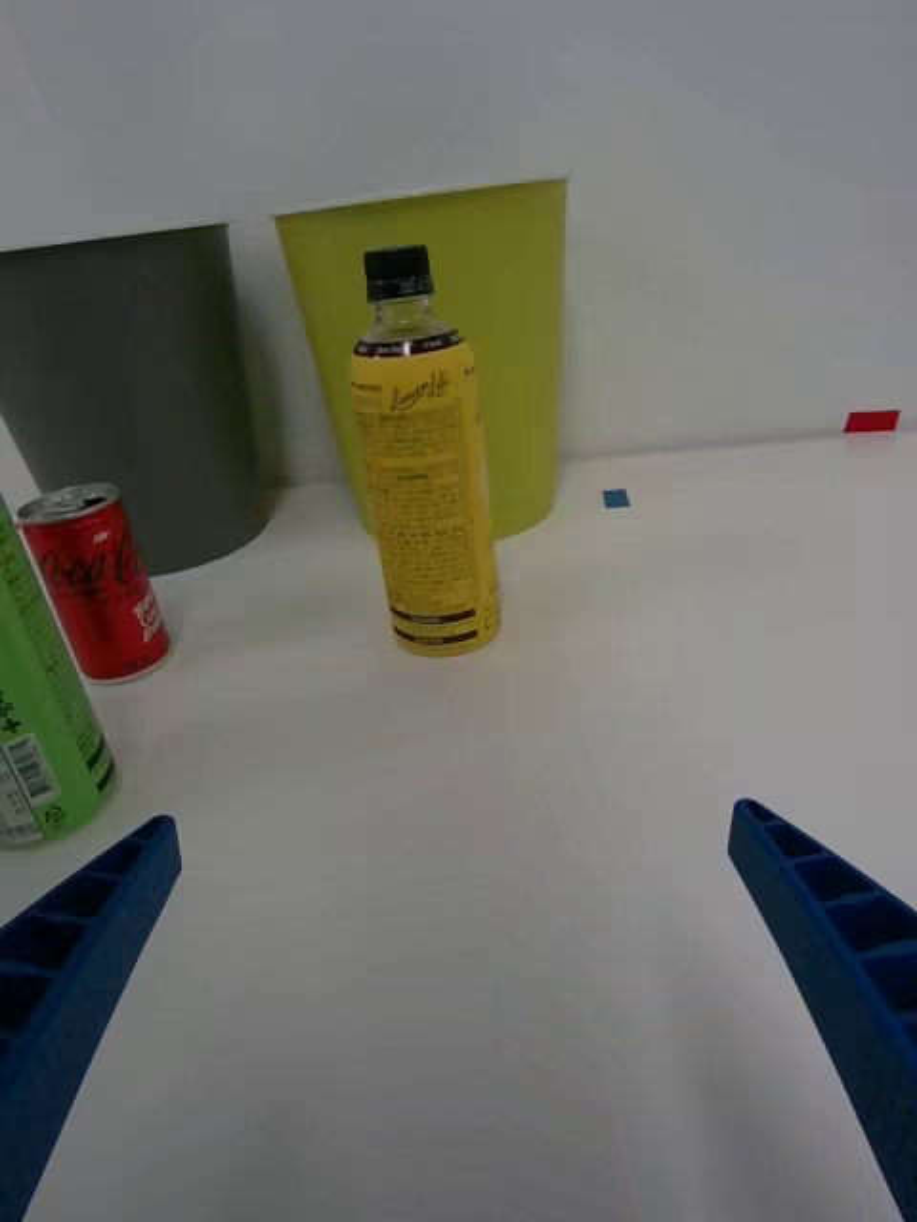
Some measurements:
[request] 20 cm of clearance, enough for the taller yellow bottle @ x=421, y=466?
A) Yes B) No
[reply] A
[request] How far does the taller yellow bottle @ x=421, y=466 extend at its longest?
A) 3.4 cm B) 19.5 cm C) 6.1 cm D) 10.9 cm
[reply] B
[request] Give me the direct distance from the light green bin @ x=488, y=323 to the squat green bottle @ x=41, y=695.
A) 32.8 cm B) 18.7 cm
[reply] A
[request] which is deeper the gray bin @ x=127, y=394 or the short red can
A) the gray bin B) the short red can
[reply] A
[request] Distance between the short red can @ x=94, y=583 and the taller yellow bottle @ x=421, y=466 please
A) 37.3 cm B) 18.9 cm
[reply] B
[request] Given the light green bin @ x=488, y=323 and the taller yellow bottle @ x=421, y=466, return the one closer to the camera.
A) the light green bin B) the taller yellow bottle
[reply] B
